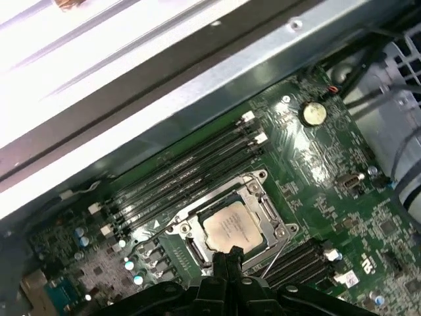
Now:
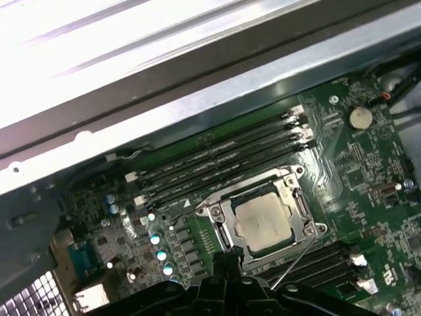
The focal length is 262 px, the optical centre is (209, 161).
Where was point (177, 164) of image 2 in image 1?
[140, 187]
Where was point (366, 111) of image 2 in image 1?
[319, 106]
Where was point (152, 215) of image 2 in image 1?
[123, 241]
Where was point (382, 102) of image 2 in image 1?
[333, 95]
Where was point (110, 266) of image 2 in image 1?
[88, 298]
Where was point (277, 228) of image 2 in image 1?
[247, 236]
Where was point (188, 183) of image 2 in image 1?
[154, 204]
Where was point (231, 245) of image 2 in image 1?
[206, 259]
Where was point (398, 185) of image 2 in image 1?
[361, 175]
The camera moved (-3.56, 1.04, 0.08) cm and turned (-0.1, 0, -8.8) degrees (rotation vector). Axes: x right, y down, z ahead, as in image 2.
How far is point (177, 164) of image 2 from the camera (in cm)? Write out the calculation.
Same point in image 1: (140, 187)
Lens distortion: small
Corrected for the turn = (140, 187) rotated by (0.1, 0, 8.8) degrees = (137, 176)
Shift in x = 137 - 177 = -40 px
Pixels from centre = 137 - 209 = -72 px
Depth = (focal length * move right - pixels from centre * move ahead) / shift = (262 * (-3.56) - (-72) * 0.08) / (-40) = (-932.72 - (-5.76)) / (-40) = -926.96 / (-40) = 23.2 cm
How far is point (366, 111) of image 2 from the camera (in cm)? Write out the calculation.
Same point in image 1: (319, 106)
Lens distortion: small
Corrected for the turn = (319, 106) rotated by (0.1, 0, 8.8) degrees = (326, 123)
Shift in x = 326 - 366 = -40 px
Pixels from centre = 326 - 209 = 117 px
Depth = (focal length * move right - pixels from centre * move ahead) / shift = (262 * (-3.56) - 117 * 0.08) / (-40) = (-932.72 - 9.36) / (-40) = -942.08 / (-40) = 23.6 cm
